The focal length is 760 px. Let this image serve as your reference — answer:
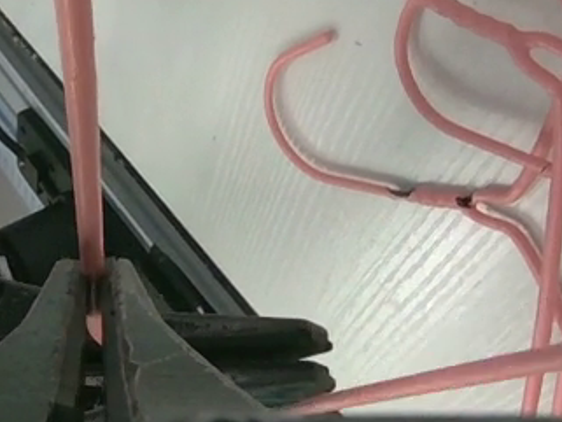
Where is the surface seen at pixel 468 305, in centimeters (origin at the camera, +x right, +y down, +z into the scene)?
(6.3, 3.3, 28.8)

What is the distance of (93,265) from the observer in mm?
132

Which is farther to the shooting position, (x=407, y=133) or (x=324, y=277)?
(x=324, y=277)

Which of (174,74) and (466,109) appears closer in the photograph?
(466,109)

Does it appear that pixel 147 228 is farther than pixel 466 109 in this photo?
Yes

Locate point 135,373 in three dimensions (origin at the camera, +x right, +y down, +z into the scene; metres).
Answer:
(-0.017, 0.019, 0.087)

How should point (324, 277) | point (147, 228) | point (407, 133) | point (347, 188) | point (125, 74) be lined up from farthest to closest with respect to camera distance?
1. point (147, 228)
2. point (125, 74)
3. point (324, 277)
4. point (347, 188)
5. point (407, 133)

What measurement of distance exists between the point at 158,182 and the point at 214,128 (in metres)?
0.077

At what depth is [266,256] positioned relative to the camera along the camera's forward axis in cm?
37.2

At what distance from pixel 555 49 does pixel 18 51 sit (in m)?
0.392

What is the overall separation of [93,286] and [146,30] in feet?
0.853

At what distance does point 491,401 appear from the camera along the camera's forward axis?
0.988 ft

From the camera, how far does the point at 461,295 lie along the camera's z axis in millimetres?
289

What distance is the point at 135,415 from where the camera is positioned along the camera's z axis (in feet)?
0.240

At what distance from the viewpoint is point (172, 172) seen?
0.404 meters

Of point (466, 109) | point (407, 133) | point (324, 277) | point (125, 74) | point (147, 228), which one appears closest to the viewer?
point (466, 109)

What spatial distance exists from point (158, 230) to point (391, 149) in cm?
19.8

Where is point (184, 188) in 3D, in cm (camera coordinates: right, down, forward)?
(-5.1, -1.2, 40.0)

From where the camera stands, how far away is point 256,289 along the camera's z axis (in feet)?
1.285

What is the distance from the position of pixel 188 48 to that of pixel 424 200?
0.132 metres

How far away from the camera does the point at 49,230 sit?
1.517 feet

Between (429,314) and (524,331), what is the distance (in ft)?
0.122

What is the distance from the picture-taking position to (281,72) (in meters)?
0.306
